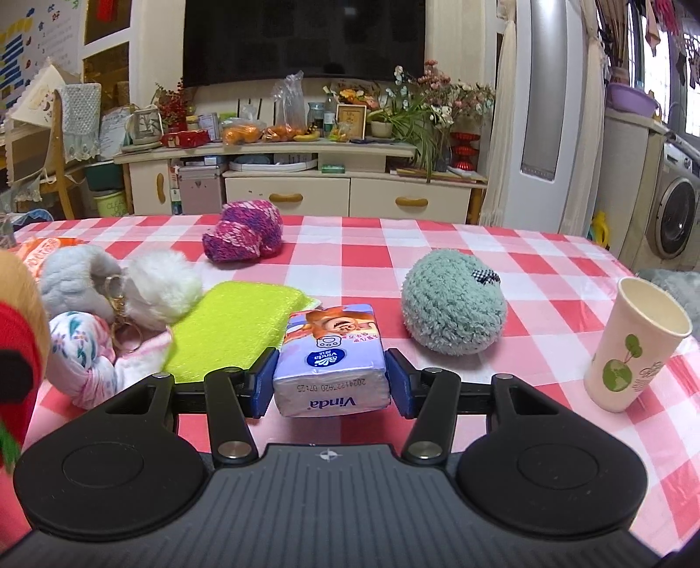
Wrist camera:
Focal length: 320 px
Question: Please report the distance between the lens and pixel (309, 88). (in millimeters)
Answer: The camera is 1322 mm from pixel (309, 88).

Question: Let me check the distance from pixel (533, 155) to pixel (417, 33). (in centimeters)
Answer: Roughly 74.9 cm.

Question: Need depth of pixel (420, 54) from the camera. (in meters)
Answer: The depth is 1.188 m.

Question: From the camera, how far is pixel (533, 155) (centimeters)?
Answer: 107.8 cm.

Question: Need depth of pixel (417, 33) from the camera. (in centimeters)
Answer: About 113.7 cm from the camera.

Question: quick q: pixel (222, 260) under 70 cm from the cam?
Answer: Yes

